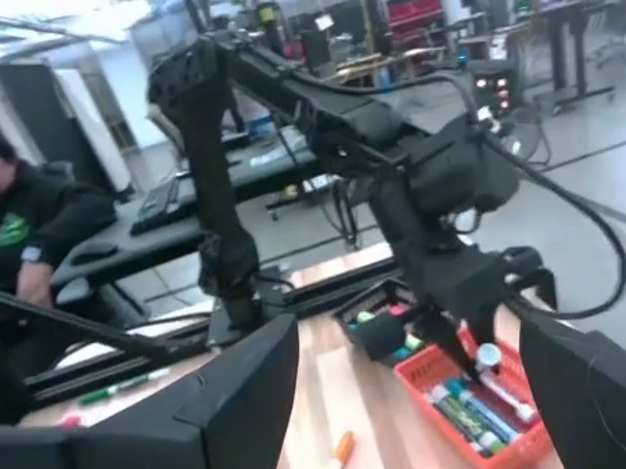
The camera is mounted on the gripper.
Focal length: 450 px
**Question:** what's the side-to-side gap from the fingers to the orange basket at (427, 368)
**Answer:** From here, 2.2 inches to the right.

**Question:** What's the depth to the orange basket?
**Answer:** The camera is 19.3 inches from the orange basket.

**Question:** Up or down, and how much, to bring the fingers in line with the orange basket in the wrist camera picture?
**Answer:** A correction of 9.4 inches down.

